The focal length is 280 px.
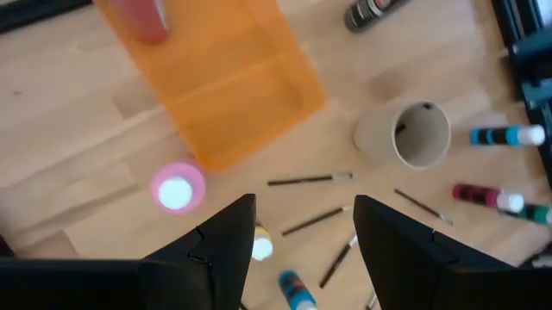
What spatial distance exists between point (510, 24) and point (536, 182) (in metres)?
0.316

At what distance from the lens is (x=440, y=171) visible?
1.642 feet

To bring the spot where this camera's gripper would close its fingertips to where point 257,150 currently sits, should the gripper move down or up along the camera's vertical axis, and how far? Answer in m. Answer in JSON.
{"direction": "up", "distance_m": 0.030}

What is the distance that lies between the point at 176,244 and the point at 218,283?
0.045ft

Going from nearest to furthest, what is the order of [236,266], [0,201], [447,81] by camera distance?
[236,266]
[0,201]
[447,81]

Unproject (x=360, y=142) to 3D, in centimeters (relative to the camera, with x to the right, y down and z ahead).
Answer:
(12.7, -2.3, 42.9)

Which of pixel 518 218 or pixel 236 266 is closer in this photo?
pixel 236 266

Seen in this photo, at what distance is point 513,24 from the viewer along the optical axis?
1.652ft

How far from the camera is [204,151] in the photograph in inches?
15.66

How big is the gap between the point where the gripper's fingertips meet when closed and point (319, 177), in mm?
335

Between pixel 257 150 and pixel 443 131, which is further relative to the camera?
pixel 257 150

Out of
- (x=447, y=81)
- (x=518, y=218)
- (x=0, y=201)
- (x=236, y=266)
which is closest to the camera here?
(x=236, y=266)

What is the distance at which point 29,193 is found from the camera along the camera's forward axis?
34.7cm

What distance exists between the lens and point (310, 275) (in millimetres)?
447

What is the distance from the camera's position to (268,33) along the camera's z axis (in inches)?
16.22

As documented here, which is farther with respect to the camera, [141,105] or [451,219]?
[451,219]

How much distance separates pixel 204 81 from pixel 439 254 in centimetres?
38.2

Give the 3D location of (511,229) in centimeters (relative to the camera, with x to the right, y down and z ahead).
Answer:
(46.6, 14.4, 55.2)

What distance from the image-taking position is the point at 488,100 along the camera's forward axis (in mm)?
520

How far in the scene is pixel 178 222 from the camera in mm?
394

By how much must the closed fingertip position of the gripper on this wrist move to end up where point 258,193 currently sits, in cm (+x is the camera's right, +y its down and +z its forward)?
(-4.1, 3.4, 31.0)

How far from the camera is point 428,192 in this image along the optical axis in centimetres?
49.6

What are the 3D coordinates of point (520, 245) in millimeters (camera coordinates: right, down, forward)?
(491, 179, 561)

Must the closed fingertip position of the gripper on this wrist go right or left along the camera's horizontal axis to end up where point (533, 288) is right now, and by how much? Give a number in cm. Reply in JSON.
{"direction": "right", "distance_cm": 2.6}

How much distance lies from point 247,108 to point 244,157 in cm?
7.2

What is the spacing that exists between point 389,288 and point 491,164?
58.7cm

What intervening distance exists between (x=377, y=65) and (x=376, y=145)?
6.24 inches
